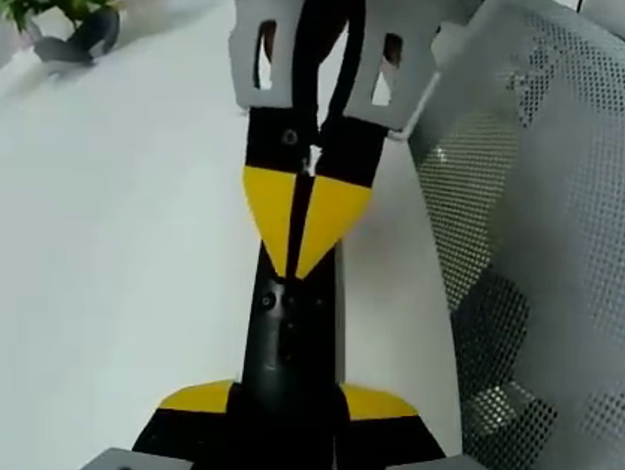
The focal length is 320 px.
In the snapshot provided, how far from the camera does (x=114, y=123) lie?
253 mm

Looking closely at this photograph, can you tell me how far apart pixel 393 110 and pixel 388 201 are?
0.098 m

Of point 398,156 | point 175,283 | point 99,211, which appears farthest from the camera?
point 398,156

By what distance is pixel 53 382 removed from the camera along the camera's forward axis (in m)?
0.111

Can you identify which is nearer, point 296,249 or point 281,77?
point 281,77

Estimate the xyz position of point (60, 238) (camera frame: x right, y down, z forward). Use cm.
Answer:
(-17.3, 0.4, 16.7)

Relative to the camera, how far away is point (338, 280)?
16.3 cm

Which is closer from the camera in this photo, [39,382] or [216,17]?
[39,382]

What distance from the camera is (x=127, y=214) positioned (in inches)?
7.23

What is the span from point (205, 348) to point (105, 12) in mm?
586

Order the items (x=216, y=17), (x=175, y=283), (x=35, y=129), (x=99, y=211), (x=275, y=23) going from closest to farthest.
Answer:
(x=275, y=23) → (x=175, y=283) → (x=99, y=211) → (x=35, y=129) → (x=216, y=17)

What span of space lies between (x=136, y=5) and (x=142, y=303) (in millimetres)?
549

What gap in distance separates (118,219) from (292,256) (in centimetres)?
12.6

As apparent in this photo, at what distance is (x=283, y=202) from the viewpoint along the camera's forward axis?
0.414 feet

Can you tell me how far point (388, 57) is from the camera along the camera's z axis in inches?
4.15

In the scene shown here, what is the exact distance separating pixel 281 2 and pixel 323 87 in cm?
21.2

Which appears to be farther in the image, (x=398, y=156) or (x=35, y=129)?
(x=35, y=129)

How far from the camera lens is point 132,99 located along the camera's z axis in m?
0.282

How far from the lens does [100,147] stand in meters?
0.228

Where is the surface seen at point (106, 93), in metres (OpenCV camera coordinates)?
(-0.249, -0.173, 0.298)

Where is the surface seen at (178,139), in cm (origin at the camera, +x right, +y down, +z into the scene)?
(-10.9, -7.8, 23.4)

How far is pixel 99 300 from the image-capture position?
0.477ft

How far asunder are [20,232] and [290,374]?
0.229 meters
